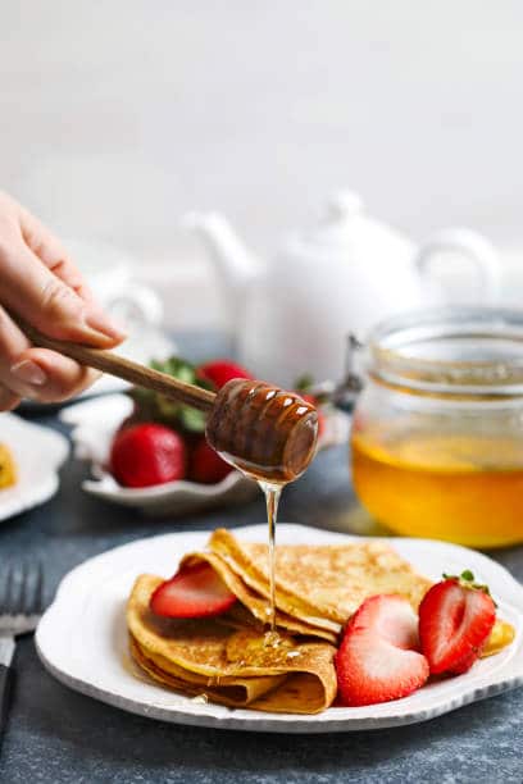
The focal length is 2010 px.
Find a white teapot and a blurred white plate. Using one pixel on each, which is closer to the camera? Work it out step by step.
White teapot: pixel (328, 287), depth ≈ 126.2 cm
Blurred white plate: pixel (160, 495), depth ≈ 107.9 cm
Comparison: 107.9 < 126.2
Answer: blurred white plate
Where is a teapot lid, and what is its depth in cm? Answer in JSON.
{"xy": [350, 232], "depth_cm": 128.8}
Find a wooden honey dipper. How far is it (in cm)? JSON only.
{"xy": [231, 411], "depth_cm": 84.3}
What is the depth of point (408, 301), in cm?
127.2
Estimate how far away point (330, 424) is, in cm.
116.0
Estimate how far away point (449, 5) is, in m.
1.553
